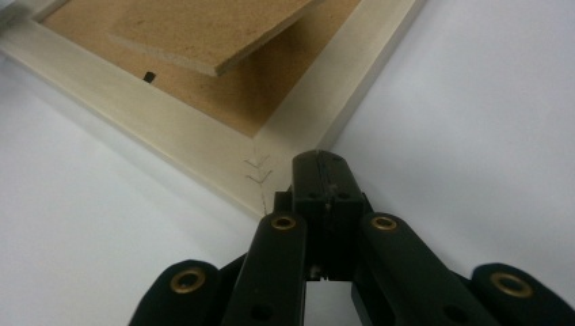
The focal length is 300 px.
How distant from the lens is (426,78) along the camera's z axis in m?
0.151

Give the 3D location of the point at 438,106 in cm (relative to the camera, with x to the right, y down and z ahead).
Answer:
(7.4, -2.8, 14.2)

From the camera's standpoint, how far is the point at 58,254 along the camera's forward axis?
0.411 ft

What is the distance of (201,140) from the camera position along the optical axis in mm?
132

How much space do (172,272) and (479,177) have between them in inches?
4.87

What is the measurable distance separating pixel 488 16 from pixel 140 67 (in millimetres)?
199

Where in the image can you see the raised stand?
[202, 27]

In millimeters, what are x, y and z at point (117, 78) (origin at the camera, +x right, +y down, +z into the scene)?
(-95, -48, 164)

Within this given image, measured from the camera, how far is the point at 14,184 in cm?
14.4

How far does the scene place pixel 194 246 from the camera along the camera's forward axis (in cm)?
10.1

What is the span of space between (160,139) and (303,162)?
7.4 cm

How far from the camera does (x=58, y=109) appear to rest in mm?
162

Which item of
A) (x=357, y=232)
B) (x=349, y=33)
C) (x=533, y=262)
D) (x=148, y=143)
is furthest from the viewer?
(x=349, y=33)

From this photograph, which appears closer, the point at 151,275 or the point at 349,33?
the point at 151,275

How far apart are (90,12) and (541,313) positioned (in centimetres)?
27.0

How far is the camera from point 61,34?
0.187m

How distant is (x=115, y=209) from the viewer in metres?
0.130

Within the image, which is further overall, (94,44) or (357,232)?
(94,44)
